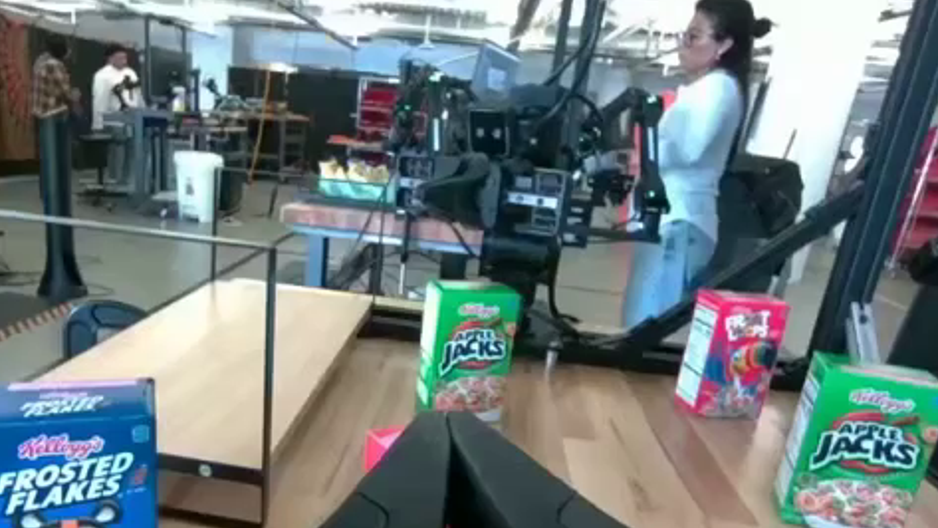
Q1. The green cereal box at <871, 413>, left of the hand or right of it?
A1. right

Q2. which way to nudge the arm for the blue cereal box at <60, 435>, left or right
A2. left

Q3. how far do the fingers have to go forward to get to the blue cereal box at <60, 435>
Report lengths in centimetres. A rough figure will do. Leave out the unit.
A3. 14

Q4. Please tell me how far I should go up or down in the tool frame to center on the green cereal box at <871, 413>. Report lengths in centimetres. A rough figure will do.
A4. down 14

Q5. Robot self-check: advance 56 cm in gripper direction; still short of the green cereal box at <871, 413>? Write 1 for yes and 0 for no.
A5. 0

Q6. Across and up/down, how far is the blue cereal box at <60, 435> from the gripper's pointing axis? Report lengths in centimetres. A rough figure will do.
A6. left 15 and down 8

